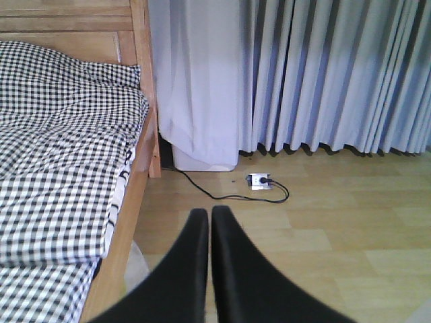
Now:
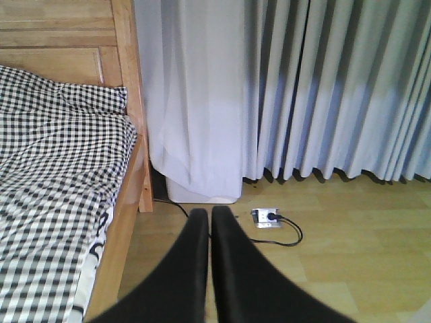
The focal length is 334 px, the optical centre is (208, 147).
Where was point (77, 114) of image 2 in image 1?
[100, 86]
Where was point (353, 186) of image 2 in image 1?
[336, 158]
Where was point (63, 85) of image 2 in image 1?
[88, 63]
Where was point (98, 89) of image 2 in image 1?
[117, 67]
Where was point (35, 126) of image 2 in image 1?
[68, 94]
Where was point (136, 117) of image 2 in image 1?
[148, 92]
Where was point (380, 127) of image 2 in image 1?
[359, 105]
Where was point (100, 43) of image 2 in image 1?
[118, 28]
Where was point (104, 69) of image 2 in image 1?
[121, 50]
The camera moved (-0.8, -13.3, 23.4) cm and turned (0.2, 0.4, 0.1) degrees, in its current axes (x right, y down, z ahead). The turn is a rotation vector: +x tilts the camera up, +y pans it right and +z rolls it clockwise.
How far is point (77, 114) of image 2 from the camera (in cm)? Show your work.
In image 1: (100, 86)
Lens distortion: small
Without the rotation = (100, 86) rotated by (-0.2, -0.4, -0.1) degrees = (97, 87)
Disparity in y = 87 - 114 = -27 px
Pixels from centre = 87 - 147 = -60 px
Depth = (focal length * move down - pixels from centre * move ahead) / disparity = (334 * (-13.3) - (-60) * 23.4) / (-27) = (-4442.2 - (-1404)) / (-27) = -3038.2 / (-27) = 112.5 cm
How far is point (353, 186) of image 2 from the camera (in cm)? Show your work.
In image 1: (336, 158)
Lens distortion: small
Without the rotation = (336, 158) rotated by (-0.2, -0.4, -0.1) degrees = (333, 159)
Disparity in y = 159 - 186 = -27 px
Pixels from centre = 159 - 147 = 12 px
Depth = (focal length * move down - pixels from centre * move ahead) / disparity = (334 * (-13.3) - 12 * 23.4) / (-27) = (-4442.2 - 280.8) / (-27) = -4723 / (-27) = 174.9 cm
